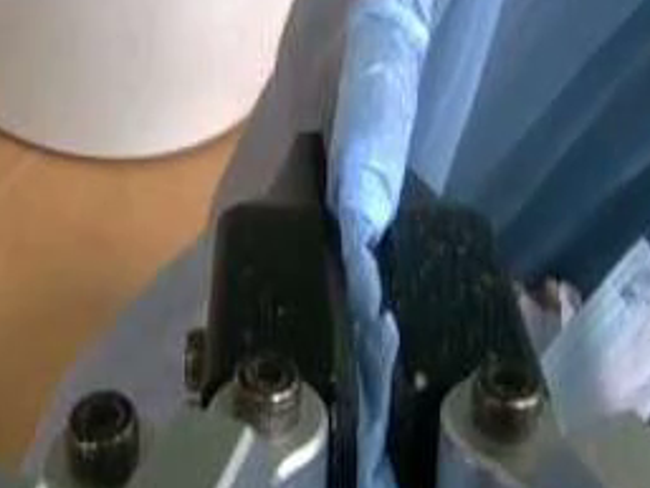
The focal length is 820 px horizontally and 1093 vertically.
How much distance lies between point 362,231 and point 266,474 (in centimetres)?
2.9

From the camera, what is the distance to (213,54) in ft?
1.841

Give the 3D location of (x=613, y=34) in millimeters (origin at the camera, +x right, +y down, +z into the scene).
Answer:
(73, -40, 209)

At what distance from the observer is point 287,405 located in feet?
0.296

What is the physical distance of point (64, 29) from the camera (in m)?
0.510

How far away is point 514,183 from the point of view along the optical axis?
0.791 feet

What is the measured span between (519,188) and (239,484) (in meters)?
0.177

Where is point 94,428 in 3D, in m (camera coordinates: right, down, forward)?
(-0.026, 0.016, 0.093)

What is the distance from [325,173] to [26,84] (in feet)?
1.545

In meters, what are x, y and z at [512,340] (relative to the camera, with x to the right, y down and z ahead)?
(0.022, 0.008, 0.100)

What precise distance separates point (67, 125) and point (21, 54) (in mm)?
52

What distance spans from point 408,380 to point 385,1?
4.4 centimetres

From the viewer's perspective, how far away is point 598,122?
0.229m

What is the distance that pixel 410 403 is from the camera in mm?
97

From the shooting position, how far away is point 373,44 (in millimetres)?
114

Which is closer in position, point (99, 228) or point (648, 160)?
point (648, 160)

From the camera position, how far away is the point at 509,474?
0.286 ft

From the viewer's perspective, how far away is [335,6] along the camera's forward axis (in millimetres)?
133
